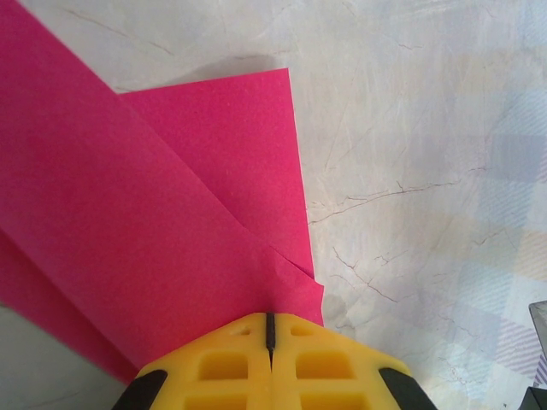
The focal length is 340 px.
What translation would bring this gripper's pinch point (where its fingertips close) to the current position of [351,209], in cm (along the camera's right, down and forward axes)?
(2.7, -3.4, 2.1)

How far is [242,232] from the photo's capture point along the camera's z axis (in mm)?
80

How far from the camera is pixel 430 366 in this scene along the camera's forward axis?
0.195 meters

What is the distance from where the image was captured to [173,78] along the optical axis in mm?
66

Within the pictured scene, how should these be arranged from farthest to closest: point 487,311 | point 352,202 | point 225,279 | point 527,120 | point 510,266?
point 510,266
point 487,311
point 527,120
point 352,202
point 225,279

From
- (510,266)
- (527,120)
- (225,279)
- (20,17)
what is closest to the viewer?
(20,17)

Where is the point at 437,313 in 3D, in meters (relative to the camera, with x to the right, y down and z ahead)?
(0.095, 0.061, 0.187)

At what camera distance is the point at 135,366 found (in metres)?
0.070

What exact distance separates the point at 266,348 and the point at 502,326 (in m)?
0.332

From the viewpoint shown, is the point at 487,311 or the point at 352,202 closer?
the point at 352,202

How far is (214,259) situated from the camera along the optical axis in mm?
76

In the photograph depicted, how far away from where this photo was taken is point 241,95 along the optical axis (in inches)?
2.89

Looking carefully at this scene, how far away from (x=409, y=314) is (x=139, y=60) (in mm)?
158

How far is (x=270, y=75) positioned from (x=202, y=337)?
6.3 centimetres

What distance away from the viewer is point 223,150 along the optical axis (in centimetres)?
7.3

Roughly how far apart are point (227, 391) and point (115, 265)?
1.20 inches

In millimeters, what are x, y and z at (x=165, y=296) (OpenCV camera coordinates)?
(-22, 19, 70)

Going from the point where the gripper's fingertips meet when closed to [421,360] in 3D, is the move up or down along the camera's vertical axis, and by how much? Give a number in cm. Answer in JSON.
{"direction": "down", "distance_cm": 5.0}

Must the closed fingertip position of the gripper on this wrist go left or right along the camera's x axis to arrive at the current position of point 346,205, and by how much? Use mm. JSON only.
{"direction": "right", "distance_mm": 25}

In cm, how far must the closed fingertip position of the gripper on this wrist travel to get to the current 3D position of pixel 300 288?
1.5

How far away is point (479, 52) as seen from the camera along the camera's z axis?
0.533 feet

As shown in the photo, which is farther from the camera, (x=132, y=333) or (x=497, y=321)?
(x=497, y=321)

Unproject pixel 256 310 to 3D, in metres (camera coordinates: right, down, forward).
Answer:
(-0.003, 0.027, 0.087)

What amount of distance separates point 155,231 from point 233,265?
0.022 metres

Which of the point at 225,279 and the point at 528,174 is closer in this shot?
the point at 225,279

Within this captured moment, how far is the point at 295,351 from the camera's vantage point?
0.070 m
